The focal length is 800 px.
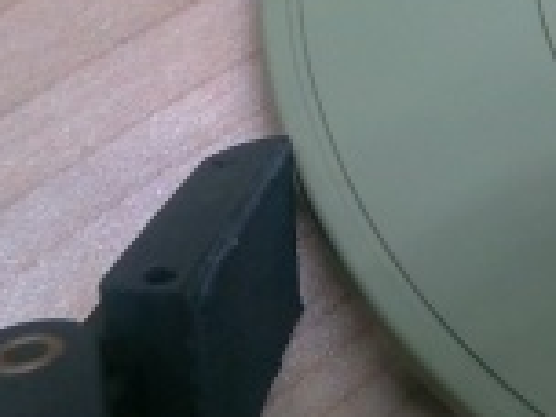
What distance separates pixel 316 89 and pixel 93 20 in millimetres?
39

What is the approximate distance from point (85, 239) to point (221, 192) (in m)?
0.03

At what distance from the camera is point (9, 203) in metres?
0.11

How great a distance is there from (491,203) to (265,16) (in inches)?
1.48

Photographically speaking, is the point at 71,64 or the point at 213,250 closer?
the point at 213,250

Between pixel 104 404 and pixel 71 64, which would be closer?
pixel 104 404

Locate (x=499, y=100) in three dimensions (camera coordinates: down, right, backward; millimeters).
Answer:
(-13, 28, -96)

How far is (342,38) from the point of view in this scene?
0.10 m

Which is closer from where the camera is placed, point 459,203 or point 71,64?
point 459,203

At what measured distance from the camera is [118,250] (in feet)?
0.36

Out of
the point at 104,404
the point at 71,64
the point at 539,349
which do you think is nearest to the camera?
the point at 104,404

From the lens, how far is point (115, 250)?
0.359ft

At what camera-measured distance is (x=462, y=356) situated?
0.289ft

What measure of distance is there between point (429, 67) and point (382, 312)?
0.03 m

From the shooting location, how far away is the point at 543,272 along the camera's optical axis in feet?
0.30

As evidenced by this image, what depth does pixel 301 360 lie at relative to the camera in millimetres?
109

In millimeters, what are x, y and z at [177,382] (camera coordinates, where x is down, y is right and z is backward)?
(14, -8, -69)

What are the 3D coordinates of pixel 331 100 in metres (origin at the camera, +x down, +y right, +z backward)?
(-0.013, 0.006, -0.095)

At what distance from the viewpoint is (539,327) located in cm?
8.9

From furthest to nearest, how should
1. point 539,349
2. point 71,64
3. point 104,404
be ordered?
point 71,64, point 539,349, point 104,404

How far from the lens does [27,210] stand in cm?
11.0

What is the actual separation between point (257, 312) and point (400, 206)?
0.02 meters

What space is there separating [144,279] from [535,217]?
4.7 centimetres
